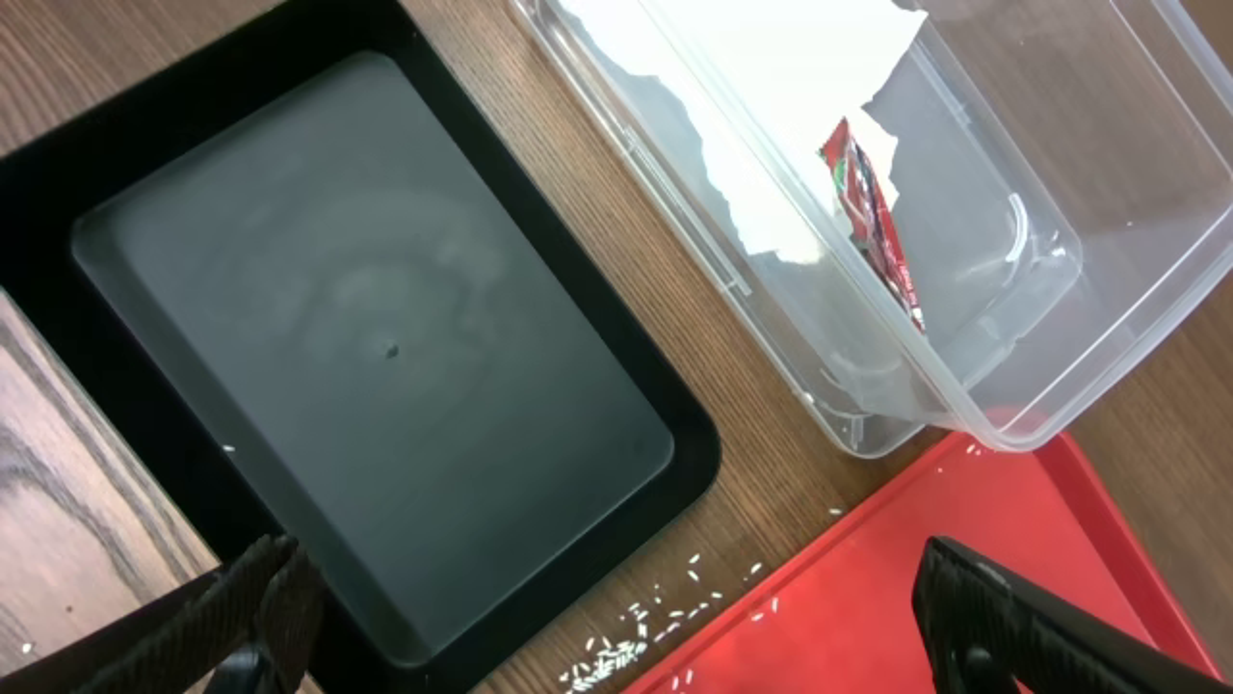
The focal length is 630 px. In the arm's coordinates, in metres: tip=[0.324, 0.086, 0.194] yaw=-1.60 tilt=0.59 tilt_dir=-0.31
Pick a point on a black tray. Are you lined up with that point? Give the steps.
Black tray: at (367, 367)
Spot straight below the gripper: (536, 466)
Gap right in the image ~ -0.078 m
Gap up in the image ~ 0.045 m
Image right, in the arm's axes = (cos(yaw), sin(yaw)) = (cos(-1.60), sin(-1.60)) = (-0.029, -1.000)
Image up, in the arm's axes = (-sin(yaw), cos(yaw)) = (1.000, -0.029)
Move = gap right * image right + gap up * image up = -0.078 * (-0.029, -1.000) + 0.045 * (1.000, -0.029) = (0.047, 0.077) m
Goal = tip + move = (0.324, 0.086) + (0.047, 0.077) = (0.371, 0.163) m
Distance to move = sqrt(0.047**2 + 0.077**2) = 0.090 m
Lined up (within 0.02 m)? 0.090 >= 0.02, so no
